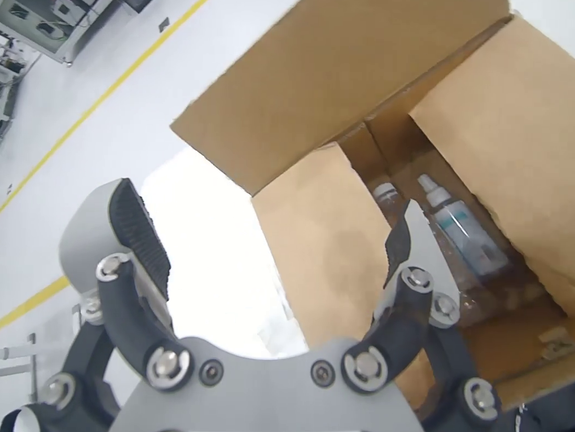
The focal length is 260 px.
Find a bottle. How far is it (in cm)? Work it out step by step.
Pixel: (465, 231)
Edge pixels: (420, 175), (496, 272)
Span in the image = √((496 − 420)² + (272 − 175)²) = 123 px
Physical span ≈ 14.5 cm
Depth = focal length × physical span ÷ span in the image = 260 × 14.5 ÷ 123 = 30.7 cm
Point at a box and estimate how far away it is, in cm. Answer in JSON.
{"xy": [403, 68], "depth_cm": 25.6}
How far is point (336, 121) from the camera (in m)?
0.29
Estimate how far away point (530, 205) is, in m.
0.22
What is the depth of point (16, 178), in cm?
287.4
